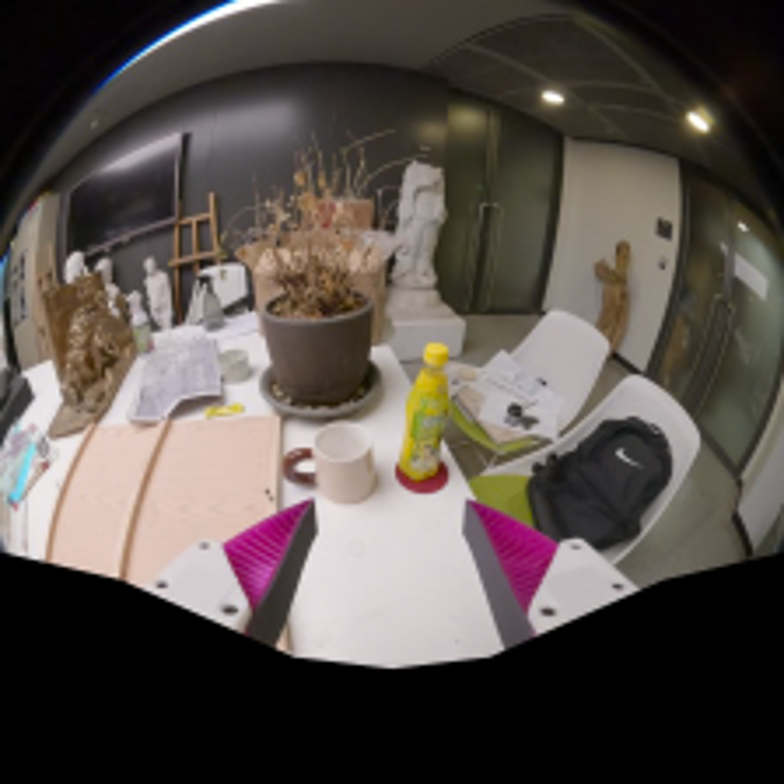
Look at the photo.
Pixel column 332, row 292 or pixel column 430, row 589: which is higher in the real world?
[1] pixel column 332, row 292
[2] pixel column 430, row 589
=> 1
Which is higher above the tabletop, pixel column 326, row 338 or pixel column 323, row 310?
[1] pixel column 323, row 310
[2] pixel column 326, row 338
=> 1
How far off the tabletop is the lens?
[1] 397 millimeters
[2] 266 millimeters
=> 1
